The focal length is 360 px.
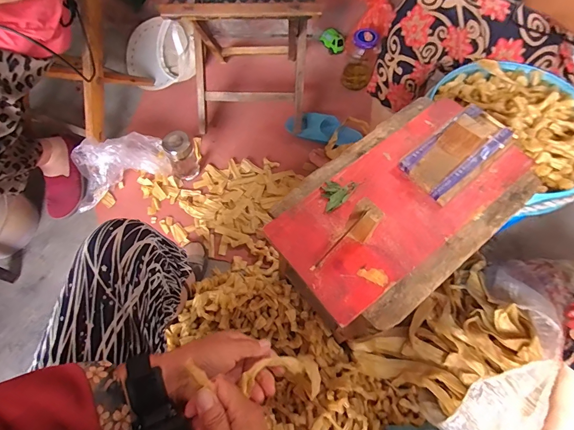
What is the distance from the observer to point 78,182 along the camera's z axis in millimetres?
939

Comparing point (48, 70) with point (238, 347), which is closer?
point (238, 347)

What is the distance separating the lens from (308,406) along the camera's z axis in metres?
0.689

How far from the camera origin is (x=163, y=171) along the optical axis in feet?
3.204

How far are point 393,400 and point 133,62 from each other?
1.253 m

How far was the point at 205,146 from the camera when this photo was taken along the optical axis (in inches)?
42.36

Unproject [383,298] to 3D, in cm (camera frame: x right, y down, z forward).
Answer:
(12.3, 10.8, 47.9)

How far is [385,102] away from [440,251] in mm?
470

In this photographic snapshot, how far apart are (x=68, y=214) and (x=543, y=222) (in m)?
1.304

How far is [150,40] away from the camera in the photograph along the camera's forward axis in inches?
46.92

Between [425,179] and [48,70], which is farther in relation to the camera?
[48,70]

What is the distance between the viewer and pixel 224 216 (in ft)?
3.174

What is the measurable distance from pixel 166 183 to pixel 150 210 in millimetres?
92

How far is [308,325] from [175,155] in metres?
0.529

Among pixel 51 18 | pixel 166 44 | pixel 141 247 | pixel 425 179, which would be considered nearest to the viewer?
pixel 141 247

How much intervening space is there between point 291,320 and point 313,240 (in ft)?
1.114

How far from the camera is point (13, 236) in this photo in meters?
0.844

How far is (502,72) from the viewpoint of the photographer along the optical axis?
0.736 metres

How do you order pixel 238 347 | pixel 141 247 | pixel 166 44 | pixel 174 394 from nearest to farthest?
pixel 174 394 < pixel 238 347 < pixel 141 247 < pixel 166 44

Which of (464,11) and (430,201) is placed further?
(464,11)

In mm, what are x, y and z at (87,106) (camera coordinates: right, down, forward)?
(-526, -287, 892)

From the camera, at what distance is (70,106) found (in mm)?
1038

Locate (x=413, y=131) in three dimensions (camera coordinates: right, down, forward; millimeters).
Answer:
(193, -129, 580)
